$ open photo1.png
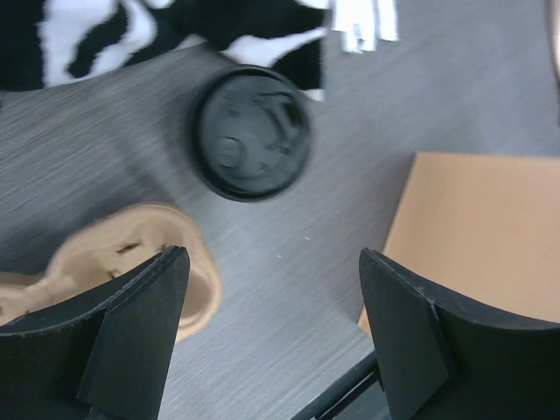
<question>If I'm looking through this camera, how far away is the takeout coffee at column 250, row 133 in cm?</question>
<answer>I'd estimate 21.5 cm.</answer>
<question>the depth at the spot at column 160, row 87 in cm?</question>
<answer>Looks like 28.4 cm.</answer>
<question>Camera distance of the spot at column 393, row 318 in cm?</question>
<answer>10.5 cm from the camera.</answer>
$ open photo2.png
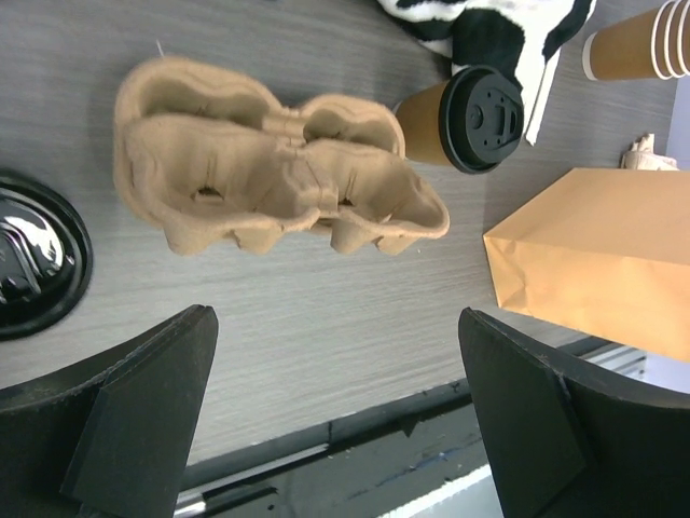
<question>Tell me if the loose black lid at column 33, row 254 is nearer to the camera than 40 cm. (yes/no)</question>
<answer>Yes.</answer>
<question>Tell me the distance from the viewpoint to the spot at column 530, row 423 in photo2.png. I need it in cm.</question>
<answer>The camera is 9.3 cm from the spot at column 530, row 423 in photo2.png.</answer>
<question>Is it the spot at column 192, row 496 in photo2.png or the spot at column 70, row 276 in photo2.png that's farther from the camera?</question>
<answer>The spot at column 192, row 496 in photo2.png sits farther back.</answer>
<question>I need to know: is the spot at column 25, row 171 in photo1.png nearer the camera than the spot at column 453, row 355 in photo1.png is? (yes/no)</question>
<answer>No.</answer>
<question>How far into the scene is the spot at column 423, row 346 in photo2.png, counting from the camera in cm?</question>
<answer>Somewhere near 49.8 cm.</answer>
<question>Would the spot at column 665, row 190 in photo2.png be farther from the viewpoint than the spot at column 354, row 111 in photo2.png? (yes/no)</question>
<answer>Yes.</answer>
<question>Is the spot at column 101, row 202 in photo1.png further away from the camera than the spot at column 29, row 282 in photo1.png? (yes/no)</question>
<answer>Yes.</answer>
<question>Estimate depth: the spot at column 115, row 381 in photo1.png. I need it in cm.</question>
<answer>Close to 8.1 cm.</answer>
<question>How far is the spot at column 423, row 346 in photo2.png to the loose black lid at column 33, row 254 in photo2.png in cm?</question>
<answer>I'd say 38.9 cm.</answer>
